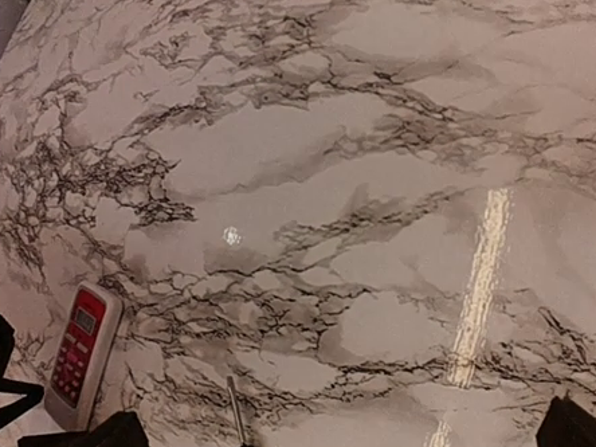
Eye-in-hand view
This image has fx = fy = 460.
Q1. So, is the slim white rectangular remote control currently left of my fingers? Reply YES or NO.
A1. YES

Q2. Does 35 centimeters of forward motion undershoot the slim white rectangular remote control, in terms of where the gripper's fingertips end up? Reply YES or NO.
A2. NO

